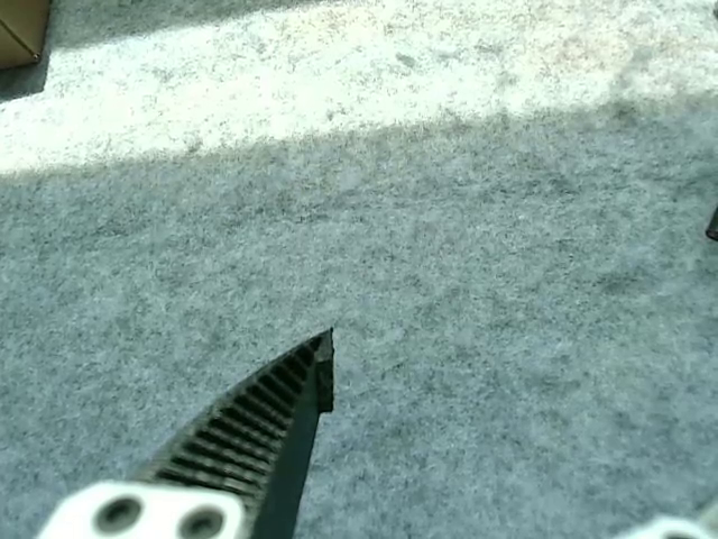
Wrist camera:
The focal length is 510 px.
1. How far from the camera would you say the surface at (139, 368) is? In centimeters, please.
Roughly 18.4 centimeters.
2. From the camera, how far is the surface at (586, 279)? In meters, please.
Looks like 0.171 meters.
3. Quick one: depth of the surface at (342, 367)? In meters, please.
Estimated at 0.173 meters.
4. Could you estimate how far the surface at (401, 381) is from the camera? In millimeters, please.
Its depth is about 168 millimeters.
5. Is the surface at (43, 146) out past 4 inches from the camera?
Yes.
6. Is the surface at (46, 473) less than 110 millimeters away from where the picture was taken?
No.
